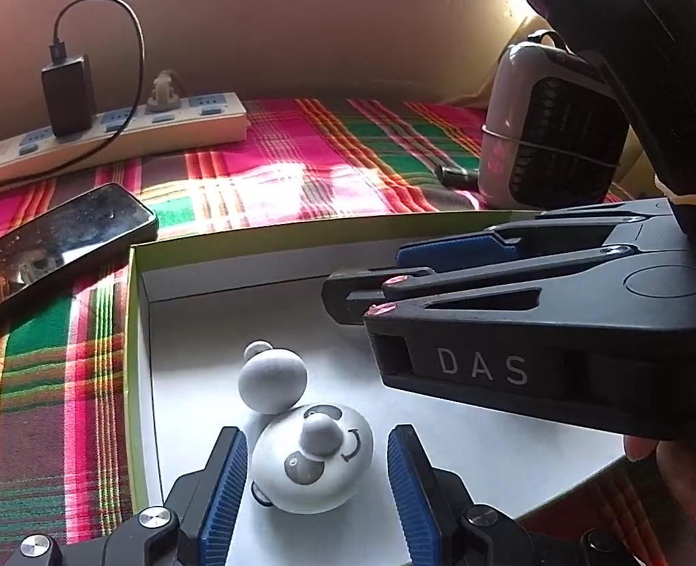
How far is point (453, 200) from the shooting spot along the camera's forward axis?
299 millimetres

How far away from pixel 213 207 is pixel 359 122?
21.9 cm

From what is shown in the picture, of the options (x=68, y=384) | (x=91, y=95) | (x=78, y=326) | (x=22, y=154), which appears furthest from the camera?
(x=91, y=95)

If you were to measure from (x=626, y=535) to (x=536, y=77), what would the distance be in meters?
0.262

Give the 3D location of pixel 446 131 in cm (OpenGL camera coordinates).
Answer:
(10.9, 16.7, -42.8)

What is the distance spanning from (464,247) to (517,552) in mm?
119

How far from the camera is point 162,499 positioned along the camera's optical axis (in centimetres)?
11.7

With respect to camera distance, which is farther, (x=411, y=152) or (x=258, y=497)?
(x=411, y=152)

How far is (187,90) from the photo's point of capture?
433 mm

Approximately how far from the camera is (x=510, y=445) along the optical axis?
15.5cm

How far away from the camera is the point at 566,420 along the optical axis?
62 millimetres

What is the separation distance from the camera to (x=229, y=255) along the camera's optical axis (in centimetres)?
18.4

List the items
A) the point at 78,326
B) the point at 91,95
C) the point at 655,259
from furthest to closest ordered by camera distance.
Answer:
the point at 91,95 → the point at 78,326 → the point at 655,259

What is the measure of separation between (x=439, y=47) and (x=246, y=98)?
0.895 feet

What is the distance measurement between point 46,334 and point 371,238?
169 millimetres

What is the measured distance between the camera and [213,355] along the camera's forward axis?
16.7cm

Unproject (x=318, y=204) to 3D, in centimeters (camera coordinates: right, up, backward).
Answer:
(-1.8, 5.0, -26.4)

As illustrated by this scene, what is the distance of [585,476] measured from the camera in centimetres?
14.6

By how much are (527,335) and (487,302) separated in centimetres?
1.8

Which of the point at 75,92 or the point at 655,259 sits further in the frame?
the point at 75,92

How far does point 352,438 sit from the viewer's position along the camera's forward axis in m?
0.125

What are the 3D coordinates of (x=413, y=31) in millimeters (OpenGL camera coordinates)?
(92, 339, -480)

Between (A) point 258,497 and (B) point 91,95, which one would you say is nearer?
(A) point 258,497
